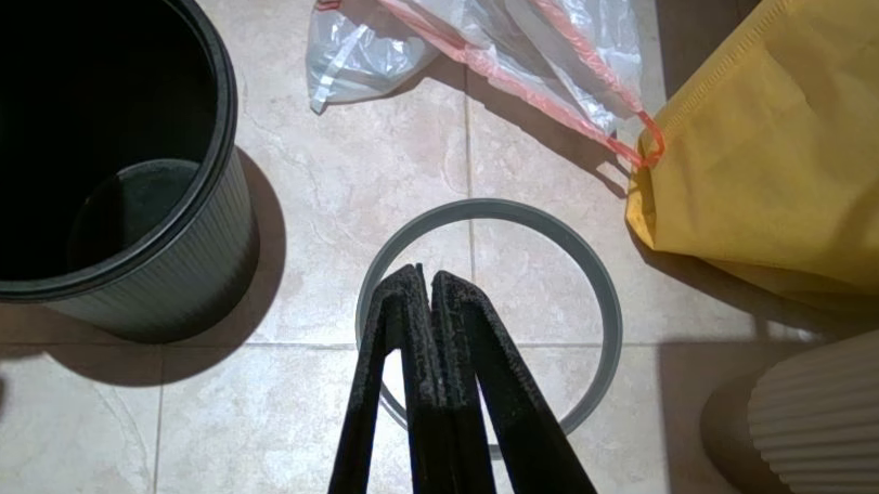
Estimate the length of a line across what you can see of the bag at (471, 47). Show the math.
Real span ~ 31.5 cm
Opposite edges: (309, 47), (637, 47)
Span in the image = 637 - 309 = 328 px
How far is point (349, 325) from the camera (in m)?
0.67
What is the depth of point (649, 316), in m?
0.67
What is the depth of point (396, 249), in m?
0.68
